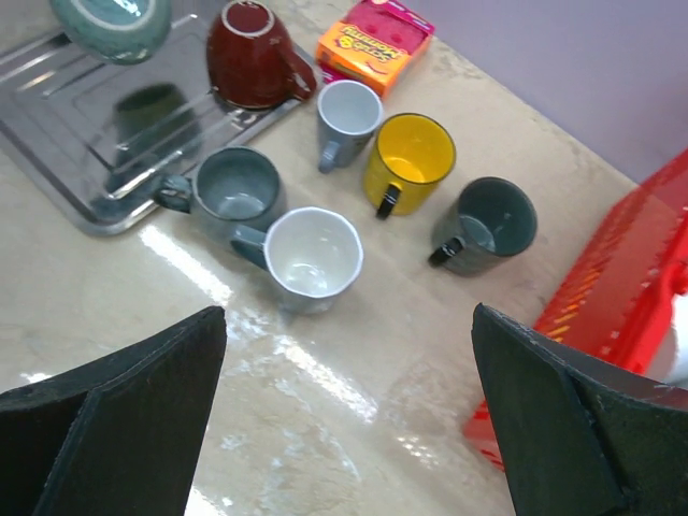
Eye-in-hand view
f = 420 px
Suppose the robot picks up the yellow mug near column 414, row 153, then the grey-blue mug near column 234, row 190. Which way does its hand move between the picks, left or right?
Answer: left
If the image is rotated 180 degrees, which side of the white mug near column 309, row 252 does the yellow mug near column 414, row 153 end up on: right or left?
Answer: left
